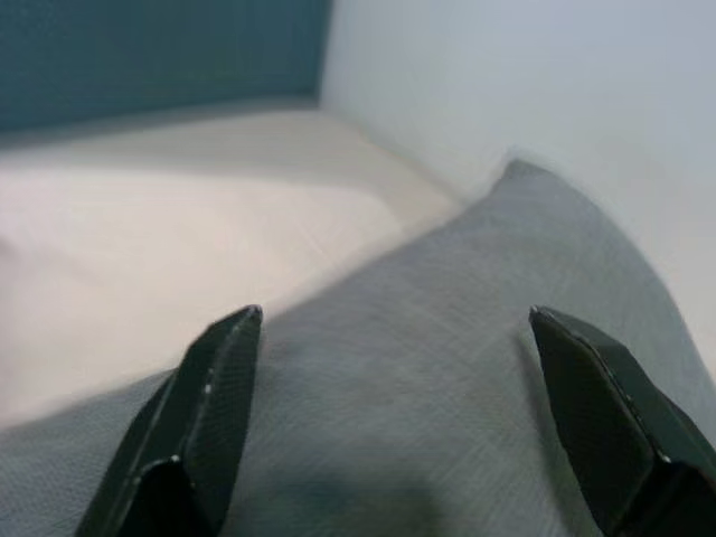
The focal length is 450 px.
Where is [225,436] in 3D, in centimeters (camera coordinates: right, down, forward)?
(-2.4, 3.2, 8.2)

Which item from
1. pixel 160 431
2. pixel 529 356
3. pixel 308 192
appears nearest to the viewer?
pixel 160 431

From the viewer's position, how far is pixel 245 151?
806mm

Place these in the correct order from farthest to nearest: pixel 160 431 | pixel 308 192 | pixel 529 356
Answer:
pixel 308 192
pixel 529 356
pixel 160 431

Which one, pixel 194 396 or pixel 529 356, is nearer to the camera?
pixel 194 396

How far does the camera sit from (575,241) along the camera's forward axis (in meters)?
0.18

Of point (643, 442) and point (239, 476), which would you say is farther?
point (239, 476)

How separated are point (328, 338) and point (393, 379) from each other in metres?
0.02

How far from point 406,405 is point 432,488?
17 millimetres

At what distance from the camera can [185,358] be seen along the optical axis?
3.27 inches

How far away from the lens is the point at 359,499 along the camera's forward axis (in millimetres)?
88

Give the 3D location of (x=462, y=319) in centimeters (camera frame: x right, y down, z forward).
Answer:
(2.9, 1.6, 12.8)

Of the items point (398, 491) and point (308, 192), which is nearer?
point (398, 491)

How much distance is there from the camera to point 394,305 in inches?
5.13

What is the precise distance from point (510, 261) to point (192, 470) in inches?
4.81

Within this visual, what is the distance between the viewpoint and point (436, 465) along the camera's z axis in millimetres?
93

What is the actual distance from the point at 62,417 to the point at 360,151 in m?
0.83

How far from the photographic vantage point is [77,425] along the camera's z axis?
10.4cm

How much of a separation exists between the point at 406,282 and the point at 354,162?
730 mm

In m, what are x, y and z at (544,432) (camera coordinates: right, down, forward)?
(0.045, 0.041, 0.108)

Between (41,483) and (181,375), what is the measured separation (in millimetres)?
43

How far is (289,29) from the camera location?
3.060 feet

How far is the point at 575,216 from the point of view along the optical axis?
0.20 metres
